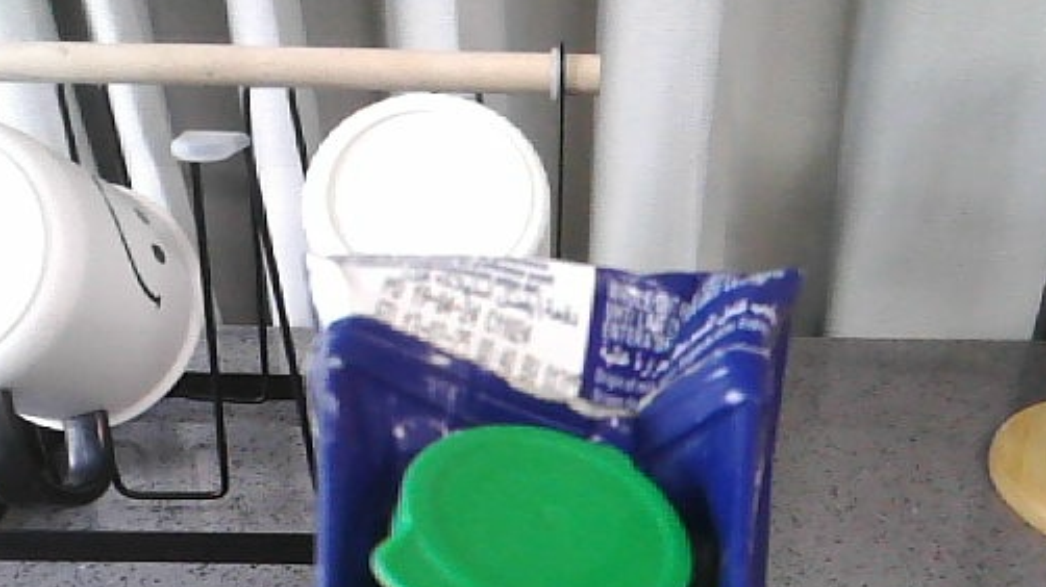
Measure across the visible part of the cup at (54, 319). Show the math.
Physical size ~ 8.5 cm
Opposite edges: (54, 152), (54, 427)
Apparent size = 427 - 152 = 275 px
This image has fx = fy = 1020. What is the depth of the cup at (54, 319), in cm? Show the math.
Distance from the camera = focal length * physical size / apparent size = 1020 * 8.5 / 275 = 31.5 cm
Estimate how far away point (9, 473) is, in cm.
30.8
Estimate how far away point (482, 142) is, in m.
0.31
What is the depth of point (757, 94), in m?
0.50
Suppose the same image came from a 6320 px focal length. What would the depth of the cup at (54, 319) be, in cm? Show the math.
Distance from the camera = focal length * physical size / apparent size = 6320 * 8.5 / 275 = 195.3 cm
